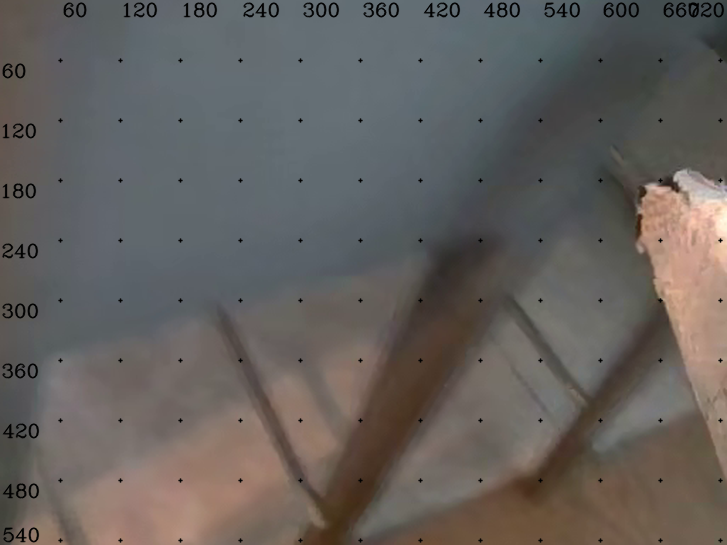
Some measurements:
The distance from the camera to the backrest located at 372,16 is 0.315 m.
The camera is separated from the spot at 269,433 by 1.018 m.
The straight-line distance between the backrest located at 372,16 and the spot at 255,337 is 0.812 m.
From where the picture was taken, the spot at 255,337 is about 1.098 m away.
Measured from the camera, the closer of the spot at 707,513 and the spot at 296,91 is the spot at 296,91.
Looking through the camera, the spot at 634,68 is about 0.457 m away.
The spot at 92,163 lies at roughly 0.293 m from the camera.
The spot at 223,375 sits 1.043 m from the camera.
